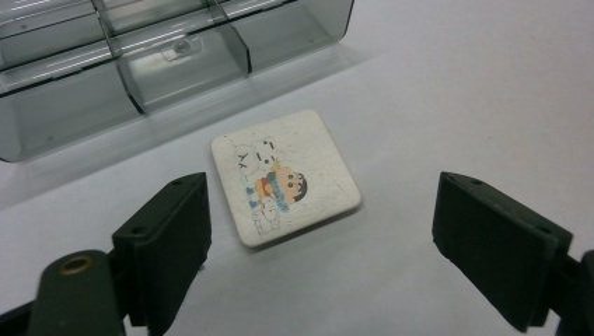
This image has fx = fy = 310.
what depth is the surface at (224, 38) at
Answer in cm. 13.8 cm, roughly.
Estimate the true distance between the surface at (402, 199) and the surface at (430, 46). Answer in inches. Around 4.5 in.
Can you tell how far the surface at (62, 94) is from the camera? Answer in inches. Close to 4.8 in.
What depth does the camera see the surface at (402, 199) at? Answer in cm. 15.1 cm or so.
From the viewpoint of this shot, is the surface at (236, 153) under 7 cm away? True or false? false
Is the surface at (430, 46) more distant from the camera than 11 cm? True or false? true
